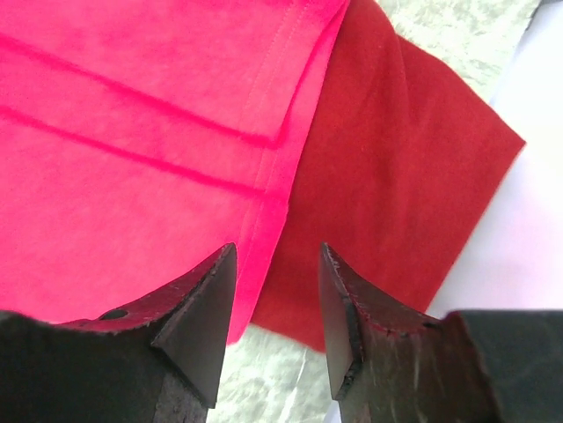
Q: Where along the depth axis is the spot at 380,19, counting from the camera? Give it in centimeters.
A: 20.4
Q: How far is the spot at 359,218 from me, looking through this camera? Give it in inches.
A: 9.0
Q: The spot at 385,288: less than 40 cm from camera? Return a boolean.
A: True
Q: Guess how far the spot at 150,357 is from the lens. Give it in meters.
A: 0.060
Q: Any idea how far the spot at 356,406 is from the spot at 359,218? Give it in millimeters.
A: 162
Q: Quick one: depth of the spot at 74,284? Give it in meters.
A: 0.179
